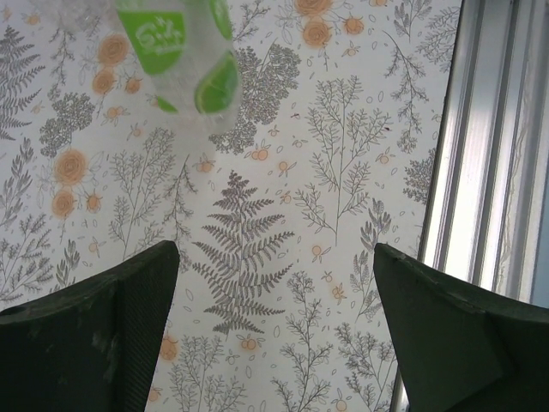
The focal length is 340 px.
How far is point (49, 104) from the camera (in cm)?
39.8
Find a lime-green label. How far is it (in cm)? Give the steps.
Pixel: (155, 32)
Edge pixels: (131, 42), (184, 42)
Size in pixels = 184 - 131 = 53 px
Physical size ≈ 3.2 cm
Distance = focal length * physical size / size in pixels = 340 * 3.2 / 53 = 20.5 cm
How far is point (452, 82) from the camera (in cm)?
31.9
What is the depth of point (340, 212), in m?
0.318
